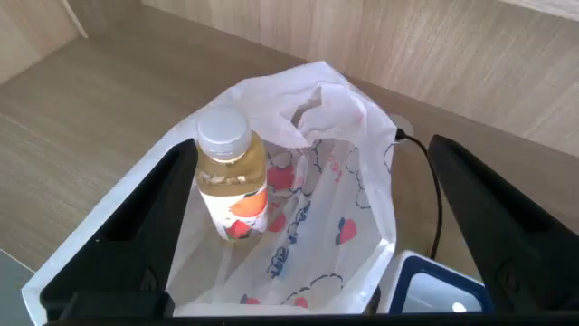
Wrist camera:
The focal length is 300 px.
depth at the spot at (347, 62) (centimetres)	48.5
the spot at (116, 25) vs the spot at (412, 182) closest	spot at (412, 182)
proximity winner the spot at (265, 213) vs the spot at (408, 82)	spot at (265, 213)
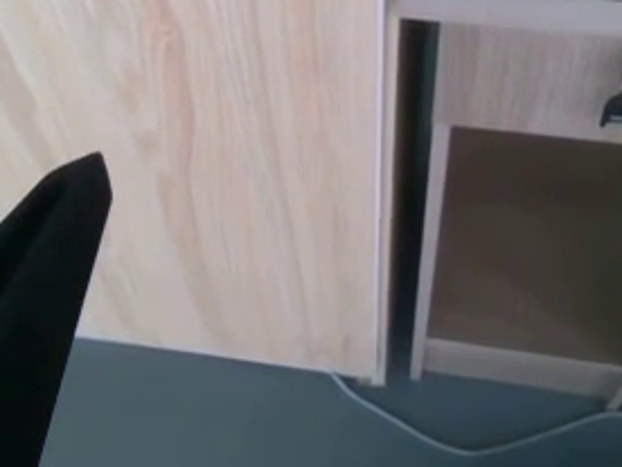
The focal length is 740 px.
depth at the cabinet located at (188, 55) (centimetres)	56.4
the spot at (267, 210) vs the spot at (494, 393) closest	spot at (267, 210)
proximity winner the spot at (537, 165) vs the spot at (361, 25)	spot at (361, 25)
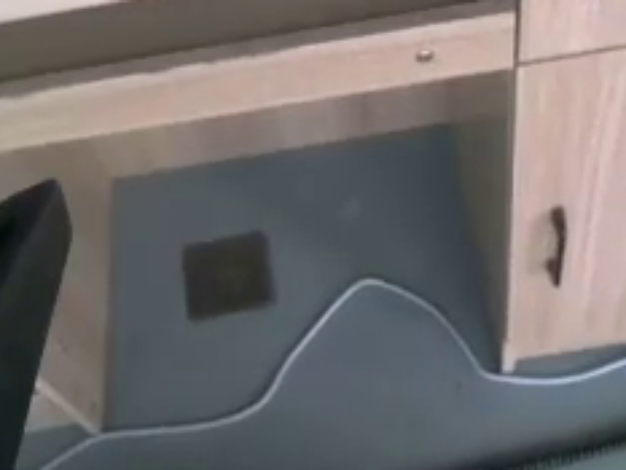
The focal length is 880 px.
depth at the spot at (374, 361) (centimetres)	107.4
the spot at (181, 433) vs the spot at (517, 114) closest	spot at (517, 114)
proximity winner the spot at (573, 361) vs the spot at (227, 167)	spot at (573, 361)
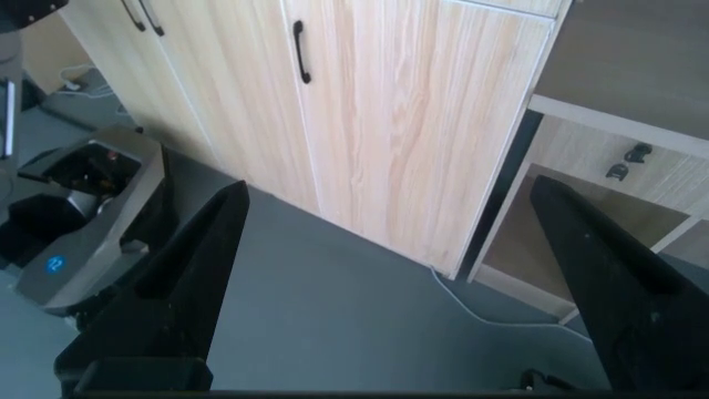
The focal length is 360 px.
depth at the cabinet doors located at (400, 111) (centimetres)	69.9
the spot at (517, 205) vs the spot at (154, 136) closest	spot at (517, 205)
